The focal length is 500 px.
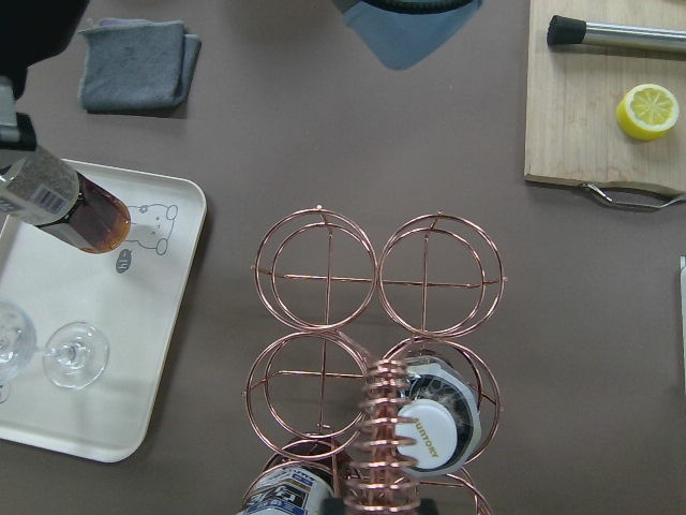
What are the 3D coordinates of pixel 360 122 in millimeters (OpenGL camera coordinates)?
(20, 162, -588)

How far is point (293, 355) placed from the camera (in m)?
0.520

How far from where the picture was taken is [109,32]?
623 millimetres

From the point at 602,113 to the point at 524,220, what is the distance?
157mm

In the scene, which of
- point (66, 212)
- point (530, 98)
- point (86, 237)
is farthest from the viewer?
point (530, 98)

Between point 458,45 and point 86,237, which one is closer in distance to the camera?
point 86,237

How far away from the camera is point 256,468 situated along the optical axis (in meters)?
0.493

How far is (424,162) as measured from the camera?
57.1cm

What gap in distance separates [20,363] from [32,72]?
0.415 metres

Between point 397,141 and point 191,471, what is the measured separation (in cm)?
41.7

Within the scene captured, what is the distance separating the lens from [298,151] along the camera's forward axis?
1.909 feet

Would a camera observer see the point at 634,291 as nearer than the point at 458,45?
Yes

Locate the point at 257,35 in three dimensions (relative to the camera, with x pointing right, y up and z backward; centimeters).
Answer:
(-10.8, 28.2, -62.6)

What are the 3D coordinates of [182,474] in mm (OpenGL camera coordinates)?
(-160, -213, -494)

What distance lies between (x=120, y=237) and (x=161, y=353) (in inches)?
5.00

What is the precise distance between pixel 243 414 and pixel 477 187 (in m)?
0.351

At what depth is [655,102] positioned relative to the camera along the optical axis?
1.787ft

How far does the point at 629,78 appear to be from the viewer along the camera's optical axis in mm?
578

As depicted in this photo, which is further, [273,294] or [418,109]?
[418,109]

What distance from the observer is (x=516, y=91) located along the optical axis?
590 mm

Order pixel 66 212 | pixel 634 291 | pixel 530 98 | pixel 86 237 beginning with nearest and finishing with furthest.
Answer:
1. pixel 66 212
2. pixel 86 237
3. pixel 634 291
4. pixel 530 98

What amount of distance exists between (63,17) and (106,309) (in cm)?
32.7

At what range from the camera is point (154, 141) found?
0.594 meters
